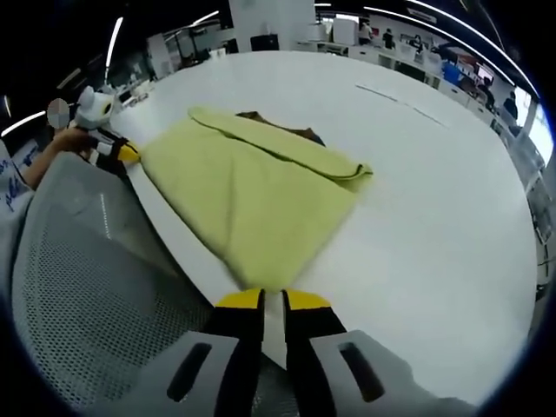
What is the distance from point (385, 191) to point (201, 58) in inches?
70.03

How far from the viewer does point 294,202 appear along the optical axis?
0.581 feet

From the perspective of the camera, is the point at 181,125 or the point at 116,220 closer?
the point at 116,220

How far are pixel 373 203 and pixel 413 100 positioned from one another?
1.580ft

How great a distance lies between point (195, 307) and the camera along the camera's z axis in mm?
143

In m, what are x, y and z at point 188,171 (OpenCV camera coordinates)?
(-0.115, -0.051, 0.226)

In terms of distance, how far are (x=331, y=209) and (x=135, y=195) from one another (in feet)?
0.96

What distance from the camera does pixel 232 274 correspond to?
0.503ft

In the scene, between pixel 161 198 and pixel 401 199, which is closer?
pixel 401 199

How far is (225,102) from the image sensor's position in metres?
0.38

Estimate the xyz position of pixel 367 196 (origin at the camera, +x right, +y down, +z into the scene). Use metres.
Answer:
(0.102, -0.014, 0.184)

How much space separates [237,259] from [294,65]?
75.8cm

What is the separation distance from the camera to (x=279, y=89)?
1.304ft

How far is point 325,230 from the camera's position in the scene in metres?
0.16

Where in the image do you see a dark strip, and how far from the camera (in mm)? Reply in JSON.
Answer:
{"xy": [306, 135], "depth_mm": 244}

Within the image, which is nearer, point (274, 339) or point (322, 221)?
point (274, 339)

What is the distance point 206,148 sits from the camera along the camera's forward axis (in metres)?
0.25

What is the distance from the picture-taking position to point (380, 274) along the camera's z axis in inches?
5.35
